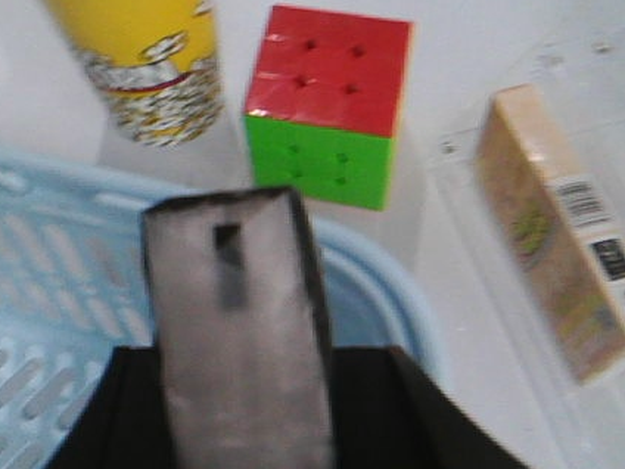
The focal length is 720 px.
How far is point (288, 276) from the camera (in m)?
0.10
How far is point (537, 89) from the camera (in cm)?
41.5
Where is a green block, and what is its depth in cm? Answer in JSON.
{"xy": [332, 164], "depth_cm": 44.1}
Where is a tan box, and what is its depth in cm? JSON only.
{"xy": [605, 311], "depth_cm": 35.9}
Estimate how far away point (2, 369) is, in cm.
44.0
